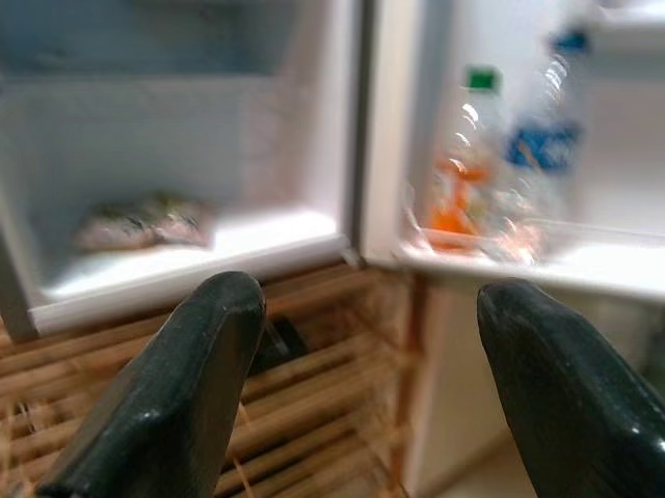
Operator: Between the point at (344, 160) and the point at (113, 271), what's closest to the camera?
Robot: The point at (113, 271)
Operator: In terms of depth, which comes first from the camera: the point at (511, 37) or the point at (323, 178)?
Robot: The point at (511, 37)
Operator: Please report the distance between the lens and the point at (81, 348). I need it in centimetres.
Robot: Approx. 39.7 centimetres
Operator: How far back from the lens is the point at (523, 219) (centimetres)?
Robot: Approx. 39.2 centimetres
Operator: What is the distance between the point at (344, 160) and the point at (511, 37), measured point to point (centimetres)?
Robot: Approx. 21.7 centimetres
Operator: How far into the scene is the point at (578, 256), counting from the camera (centimetres)?
Robot: Approx. 40.6 centimetres
